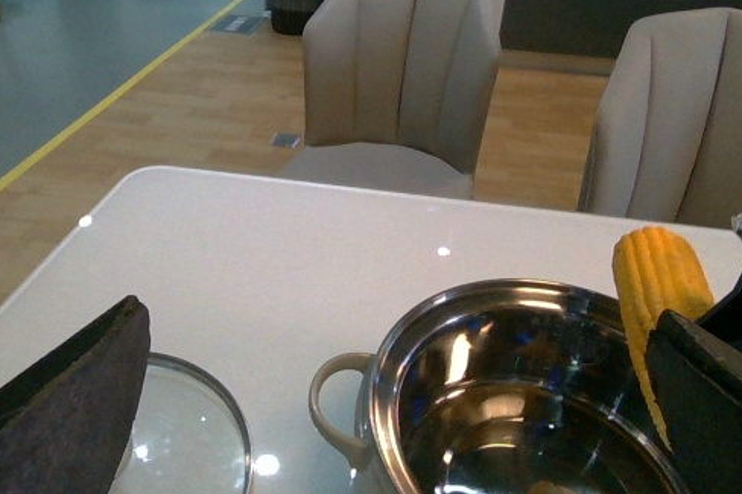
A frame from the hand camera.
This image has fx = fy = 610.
Prompt: Is the pot near column 380, row 389 inside 10 centimetres of the manipulator's finger tips? Answer yes or no.
Response: no

Prompt: How far are the fingers' ends from the corn near column 660, row 295, in cm? Tell me briefly.
Response: Roughly 23.0 centimetres.

